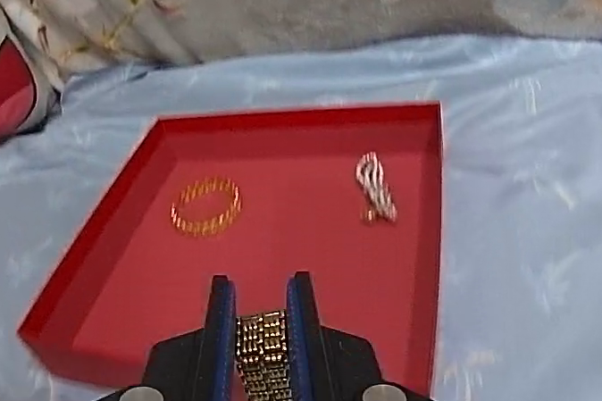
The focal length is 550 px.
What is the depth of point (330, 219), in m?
0.40
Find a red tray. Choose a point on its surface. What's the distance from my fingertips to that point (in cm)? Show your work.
Where the fingertips would meet: at (266, 310), depth ≈ 12.9 cm
Red tray: at (131, 280), depth ≈ 39.6 cm
Ahead = object depth - fingertip depth = 39.6 - 12.9 = 26.7 cm
Right of the fingertips ≈ -9.7 cm
Down from the fingertips ≈ 5.4 cm
Distance = √(ahead² + right² + down²) = √(26.7² + (-9.7)² + 5.4²) = 28.9 cm
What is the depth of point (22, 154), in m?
0.58
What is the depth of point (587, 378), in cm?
24.3
